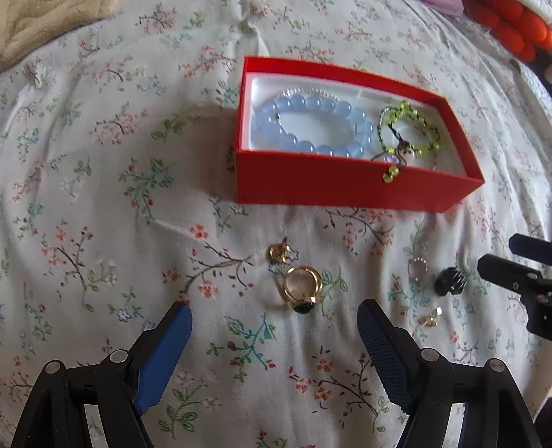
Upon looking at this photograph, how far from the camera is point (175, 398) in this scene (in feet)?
0.397

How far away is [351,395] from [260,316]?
0.277ft

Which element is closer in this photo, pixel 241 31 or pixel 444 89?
pixel 241 31

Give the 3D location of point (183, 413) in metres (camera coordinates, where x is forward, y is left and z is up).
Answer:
(0.118, 0.057, -0.112)

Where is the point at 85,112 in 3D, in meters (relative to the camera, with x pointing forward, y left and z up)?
(0.178, 0.193, 0.121)

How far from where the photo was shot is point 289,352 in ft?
0.479

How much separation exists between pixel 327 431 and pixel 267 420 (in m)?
0.043

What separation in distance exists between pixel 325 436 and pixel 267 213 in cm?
16.1

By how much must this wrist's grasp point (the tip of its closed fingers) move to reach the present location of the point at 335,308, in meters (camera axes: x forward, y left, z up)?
(0.029, -0.039, -0.016)

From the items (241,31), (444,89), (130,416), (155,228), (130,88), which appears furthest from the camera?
(444,89)

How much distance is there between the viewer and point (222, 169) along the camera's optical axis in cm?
17.5

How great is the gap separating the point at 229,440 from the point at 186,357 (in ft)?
0.204

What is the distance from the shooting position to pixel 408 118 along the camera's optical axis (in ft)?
0.567

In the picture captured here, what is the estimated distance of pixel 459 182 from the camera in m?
0.141

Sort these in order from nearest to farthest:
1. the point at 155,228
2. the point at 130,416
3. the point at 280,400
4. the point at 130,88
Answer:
the point at 130,416 < the point at 280,400 < the point at 155,228 < the point at 130,88

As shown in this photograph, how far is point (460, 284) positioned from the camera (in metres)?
0.161

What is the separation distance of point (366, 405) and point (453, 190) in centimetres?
16.6

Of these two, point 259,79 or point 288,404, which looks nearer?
point 288,404

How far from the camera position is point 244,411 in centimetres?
12.4

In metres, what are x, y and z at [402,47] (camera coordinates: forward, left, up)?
(0.266, -0.188, 0.275)

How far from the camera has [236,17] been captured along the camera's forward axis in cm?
23.5

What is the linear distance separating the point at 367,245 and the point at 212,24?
317 millimetres

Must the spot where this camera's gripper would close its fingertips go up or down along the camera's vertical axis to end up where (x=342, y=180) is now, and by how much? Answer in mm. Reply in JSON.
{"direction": "up", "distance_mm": 65}

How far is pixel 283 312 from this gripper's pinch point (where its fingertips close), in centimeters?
2.9

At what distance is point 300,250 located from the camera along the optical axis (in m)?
0.169

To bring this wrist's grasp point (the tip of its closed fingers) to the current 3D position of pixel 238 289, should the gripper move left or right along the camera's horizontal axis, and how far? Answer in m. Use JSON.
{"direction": "left", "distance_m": 0.023}

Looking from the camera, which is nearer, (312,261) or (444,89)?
(312,261)
